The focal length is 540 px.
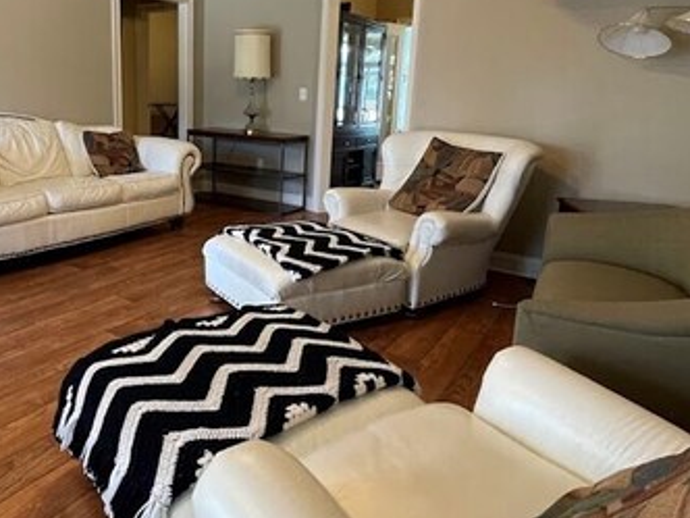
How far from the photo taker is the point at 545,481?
1.14m

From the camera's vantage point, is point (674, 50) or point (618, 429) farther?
point (674, 50)

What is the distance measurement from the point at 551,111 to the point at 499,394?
255 centimetres

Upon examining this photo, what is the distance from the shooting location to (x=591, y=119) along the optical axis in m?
3.30

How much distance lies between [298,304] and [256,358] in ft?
3.03

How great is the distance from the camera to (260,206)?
5087mm

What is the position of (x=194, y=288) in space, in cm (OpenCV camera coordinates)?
(-87, 16, 302)

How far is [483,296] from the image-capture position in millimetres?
3265

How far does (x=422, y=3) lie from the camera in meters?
3.61

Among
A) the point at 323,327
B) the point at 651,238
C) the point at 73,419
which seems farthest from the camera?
the point at 651,238

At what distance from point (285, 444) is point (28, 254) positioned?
259cm

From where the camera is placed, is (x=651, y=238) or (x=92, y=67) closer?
(x=651, y=238)

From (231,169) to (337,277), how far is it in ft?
10.5

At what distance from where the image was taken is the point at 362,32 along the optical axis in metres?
5.16

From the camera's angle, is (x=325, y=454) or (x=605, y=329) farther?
(x=605, y=329)

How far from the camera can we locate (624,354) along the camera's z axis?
1495 millimetres

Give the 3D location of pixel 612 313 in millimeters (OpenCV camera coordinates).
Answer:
(642, 121, 1501)

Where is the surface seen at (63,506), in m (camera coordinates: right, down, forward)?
(-0.78, 0.67, 1.46)

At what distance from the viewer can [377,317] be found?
2755mm

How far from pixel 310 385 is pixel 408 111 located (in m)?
2.89

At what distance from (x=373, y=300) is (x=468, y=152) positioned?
1095 mm

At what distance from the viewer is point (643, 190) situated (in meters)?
3.28

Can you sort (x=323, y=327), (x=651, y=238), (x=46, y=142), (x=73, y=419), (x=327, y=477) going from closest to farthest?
(x=327, y=477) < (x=73, y=419) < (x=323, y=327) < (x=651, y=238) < (x=46, y=142)
